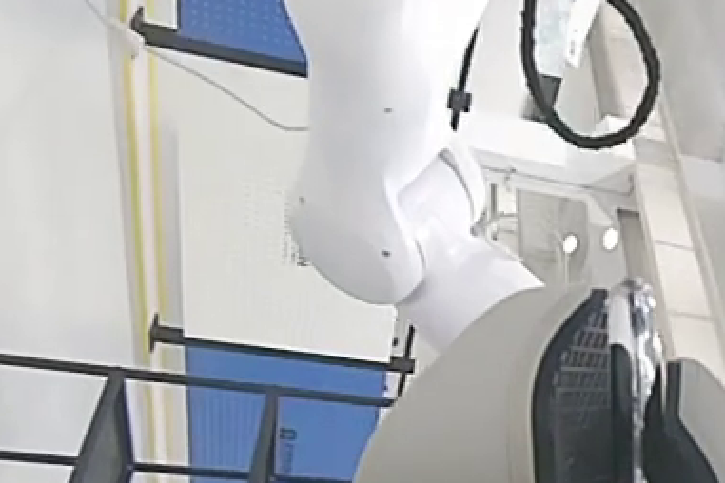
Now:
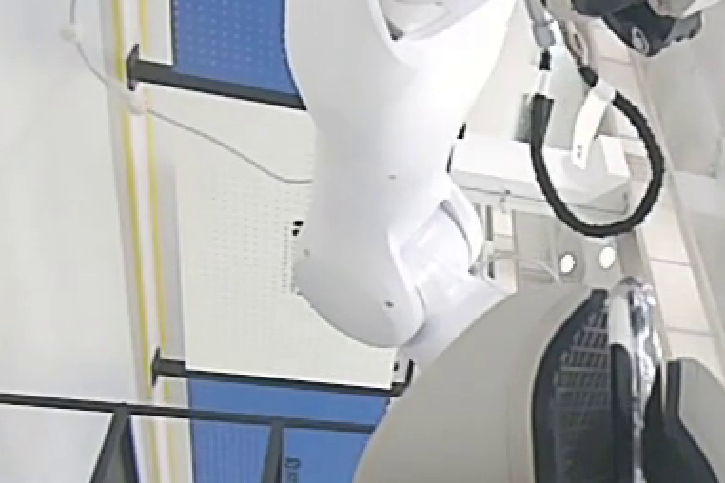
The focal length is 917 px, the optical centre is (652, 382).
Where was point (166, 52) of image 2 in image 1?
[171, 16]
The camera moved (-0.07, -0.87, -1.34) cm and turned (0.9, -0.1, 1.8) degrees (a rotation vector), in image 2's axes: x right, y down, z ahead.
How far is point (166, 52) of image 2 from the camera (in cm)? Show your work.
Match in image 1: (171, 16)
Lens distortion: too large to triangulate
Depth by eye ≈ 304.3 cm
